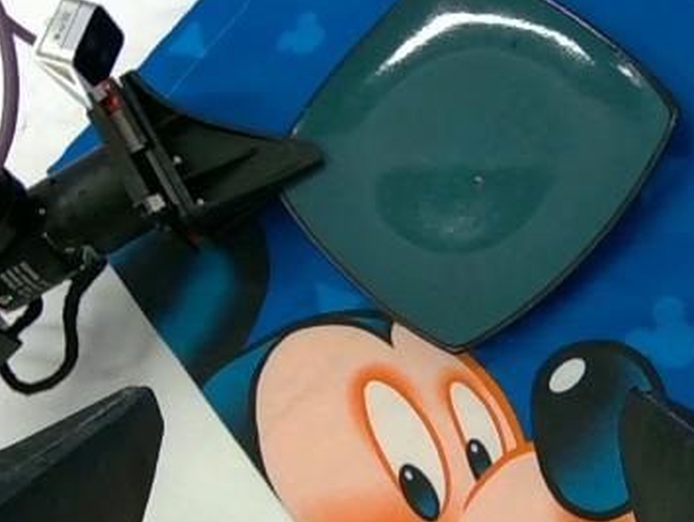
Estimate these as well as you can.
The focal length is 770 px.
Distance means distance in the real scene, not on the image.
The Euclidean distance from pixel (x=16, y=372) to pixel (x=626, y=6) measures 47.7 centimeters.
The Euclidean distance from pixel (x=153, y=413) to the plate @ (x=479, y=149) measures 31.5 centimeters.
The Euclidean distance from pixel (x=0, y=139) to pixel (x=253, y=145) measures 13.2 centimeters.
The Euclidean distance from pixel (x=118, y=315) to pixel (x=69, y=53) measures 18.0 centimeters.
The camera depth at the plate @ (x=479, y=149) is 42.8 centimeters.
The camera is separated from pixel (x=626, y=6) by 43.2 centimeters.
Looking at pixel (x=16, y=372) and pixel (x=0, y=139), the one further back is pixel (x=16, y=372).
Measured from the camera, the farther of pixel (x=153, y=413) and pixel (x=253, y=145) is pixel (x=253, y=145).
